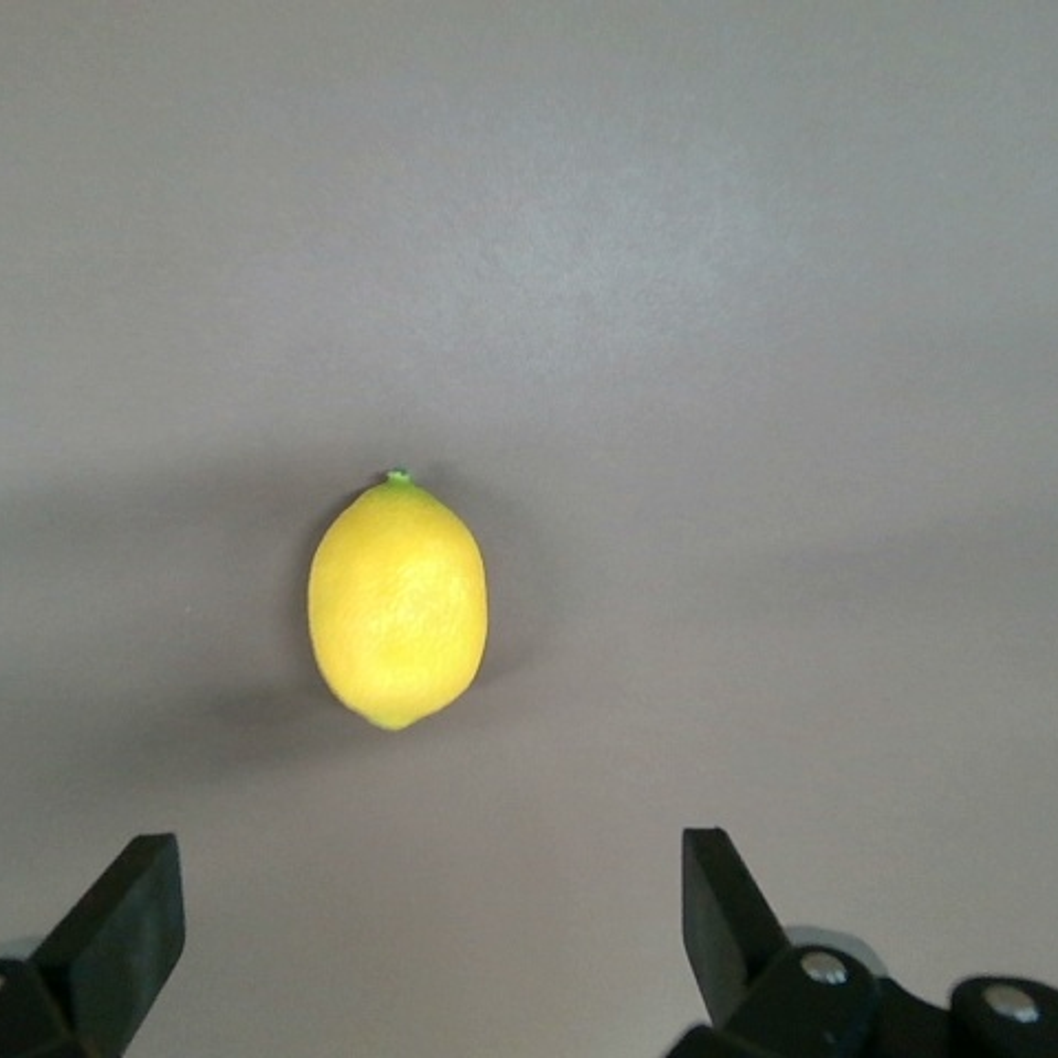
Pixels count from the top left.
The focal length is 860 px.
Input: What's the range from the camera to the yellow lemon? I need it in mm. Format: JSON
Output: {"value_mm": 268}
Input: What's the grasp width for the yellow lemon? I need it in mm. Format: JSON
Output: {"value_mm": 70}
